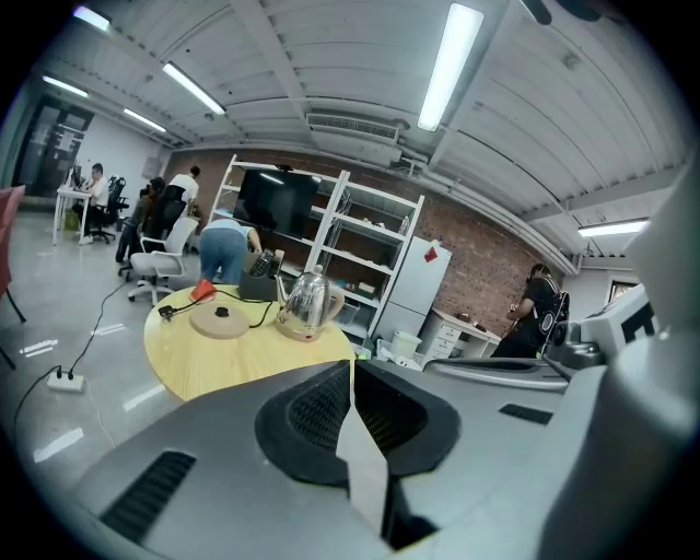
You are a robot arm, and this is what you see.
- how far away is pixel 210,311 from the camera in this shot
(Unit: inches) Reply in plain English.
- Pixel 210,311 has a depth from the camera of 13.9 inches.
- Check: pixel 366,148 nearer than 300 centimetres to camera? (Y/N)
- Y.
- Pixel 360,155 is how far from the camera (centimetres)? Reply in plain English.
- The estimated depth of pixel 360,155 from the camera is 222.1 centimetres.
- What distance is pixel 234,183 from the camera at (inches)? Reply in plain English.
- The camera sees pixel 234,183 at a depth of 99.7 inches.
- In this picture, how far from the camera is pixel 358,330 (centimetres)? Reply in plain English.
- The distance from the camera to pixel 358,330 is 200.2 centimetres.
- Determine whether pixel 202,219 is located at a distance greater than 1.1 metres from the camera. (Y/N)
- Y.
